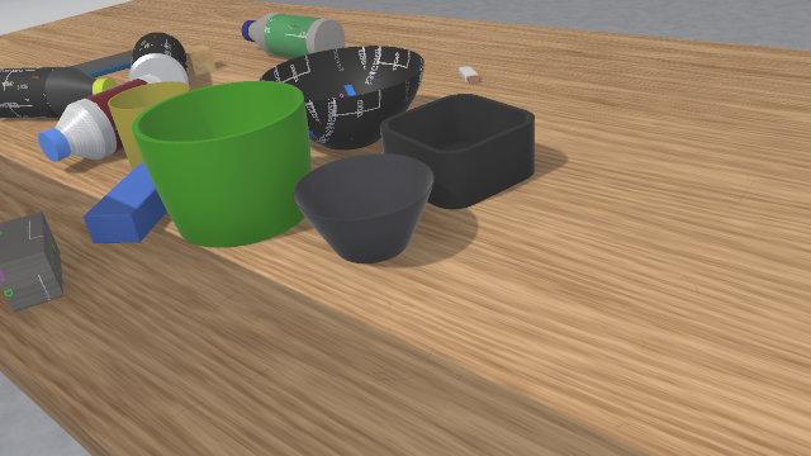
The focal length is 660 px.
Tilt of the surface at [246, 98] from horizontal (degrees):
88
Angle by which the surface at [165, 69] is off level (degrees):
90
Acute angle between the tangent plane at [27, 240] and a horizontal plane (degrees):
0
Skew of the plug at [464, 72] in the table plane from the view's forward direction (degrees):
8
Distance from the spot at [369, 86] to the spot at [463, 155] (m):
0.235
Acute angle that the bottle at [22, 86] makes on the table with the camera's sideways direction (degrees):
13
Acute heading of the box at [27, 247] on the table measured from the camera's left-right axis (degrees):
63
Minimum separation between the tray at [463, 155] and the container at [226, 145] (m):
0.060
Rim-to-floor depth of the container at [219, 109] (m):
0.081
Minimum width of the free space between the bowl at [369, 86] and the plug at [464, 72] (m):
0.111
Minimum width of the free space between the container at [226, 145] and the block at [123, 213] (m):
0.012
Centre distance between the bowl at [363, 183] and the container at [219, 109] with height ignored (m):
0.126
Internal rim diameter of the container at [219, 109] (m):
0.119
